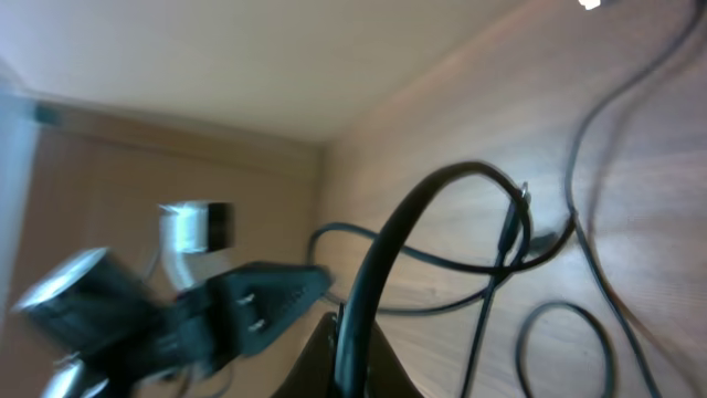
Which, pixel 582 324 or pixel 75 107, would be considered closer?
pixel 582 324

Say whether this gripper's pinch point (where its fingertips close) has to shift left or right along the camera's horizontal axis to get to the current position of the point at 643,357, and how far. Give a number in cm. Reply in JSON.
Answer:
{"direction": "right", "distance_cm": 23.1}

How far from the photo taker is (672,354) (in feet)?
0.86

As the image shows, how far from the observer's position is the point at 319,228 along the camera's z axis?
3.343 ft

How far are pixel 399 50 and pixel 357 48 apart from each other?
0.231ft

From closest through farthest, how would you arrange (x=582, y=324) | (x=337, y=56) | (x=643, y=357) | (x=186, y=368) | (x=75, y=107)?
1. (x=186, y=368)
2. (x=643, y=357)
3. (x=582, y=324)
4. (x=337, y=56)
5. (x=75, y=107)

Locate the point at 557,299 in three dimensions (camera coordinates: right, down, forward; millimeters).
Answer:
(203, 99, 348)

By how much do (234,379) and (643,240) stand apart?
3.313 feet

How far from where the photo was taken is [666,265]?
0.893 ft

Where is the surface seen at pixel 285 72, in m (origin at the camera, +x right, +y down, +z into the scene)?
(-0.127, -0.248, 0.705)

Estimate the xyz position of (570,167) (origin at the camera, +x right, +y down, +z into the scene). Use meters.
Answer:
(0.219, -0.030, 0.353)

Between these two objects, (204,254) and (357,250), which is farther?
(357,250)

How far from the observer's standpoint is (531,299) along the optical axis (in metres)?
0.37

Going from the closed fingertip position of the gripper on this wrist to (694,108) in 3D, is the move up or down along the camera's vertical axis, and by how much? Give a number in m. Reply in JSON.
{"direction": "up", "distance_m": 0.102}

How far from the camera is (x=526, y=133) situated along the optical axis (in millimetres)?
407

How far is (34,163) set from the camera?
0.87 m

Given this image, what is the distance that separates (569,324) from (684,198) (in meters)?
0.14

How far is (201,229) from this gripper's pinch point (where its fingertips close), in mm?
215

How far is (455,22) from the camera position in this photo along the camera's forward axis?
20.35 inches

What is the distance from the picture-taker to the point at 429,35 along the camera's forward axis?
0.55 metres

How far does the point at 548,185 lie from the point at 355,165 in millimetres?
511

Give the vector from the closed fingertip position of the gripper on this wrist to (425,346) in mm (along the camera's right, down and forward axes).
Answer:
(111, 182, 427)

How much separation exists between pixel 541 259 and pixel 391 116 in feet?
1.39

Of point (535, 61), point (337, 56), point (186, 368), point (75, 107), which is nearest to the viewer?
point (186, 368)

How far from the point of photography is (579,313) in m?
0.33

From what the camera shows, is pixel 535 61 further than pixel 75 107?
No

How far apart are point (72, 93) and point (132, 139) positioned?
6.56 inches
